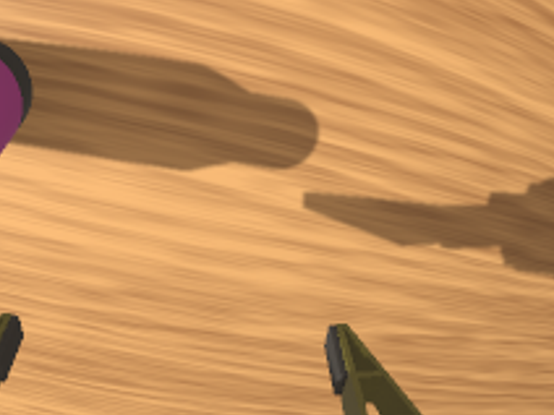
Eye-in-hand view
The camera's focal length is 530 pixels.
Operator: Estimate depth: the spot at pixel (314,100).
(A) 4.9 in
(B) 14.1 in
(C) 8.3 in
Robot: C
Operator: camera-to-spot at pixel (343,257) minus camera-to-spot at pixel (108,24)?
(A) 1.5 in
(B) 2.9 in
Robot: B
Operator: Is the gap between the camera and the spot at pixel (351,233) smaller than 21 in?
(A) Yes
(B) No
Robot: A
Operator: Estimate how far the spot at pixel (351,233) lies from the spot at pixel (108,24) in the physical scene.
(A) 5.6 in
(B) 0.8 in
(C) 1.5 in
(D) 2.9 in
Robot: A
Operator: What's the z-distance of the spot at pixel (416,14) from the camera?
(A) 1.7 in
(B) 3.7 in
(C) 16.4 in
(D) 7.8 in
Robot: D
